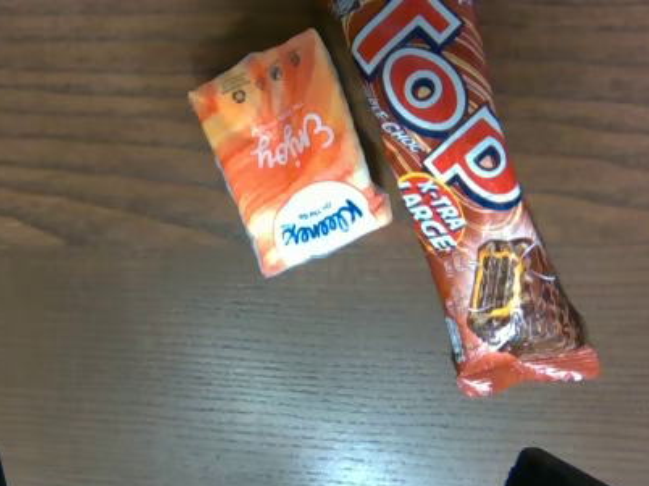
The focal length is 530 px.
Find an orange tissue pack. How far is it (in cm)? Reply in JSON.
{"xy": [273, 113], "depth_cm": 18.4}
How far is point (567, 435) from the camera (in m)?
0.22
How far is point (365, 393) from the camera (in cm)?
22.8
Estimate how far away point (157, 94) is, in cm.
21.5
